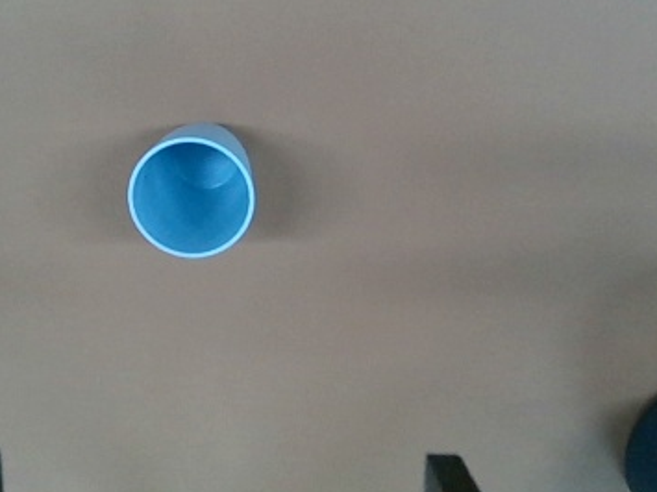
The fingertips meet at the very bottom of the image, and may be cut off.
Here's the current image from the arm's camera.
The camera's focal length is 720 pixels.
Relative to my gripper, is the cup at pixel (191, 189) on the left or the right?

left

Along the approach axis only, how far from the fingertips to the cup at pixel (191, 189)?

38.8 centimeters

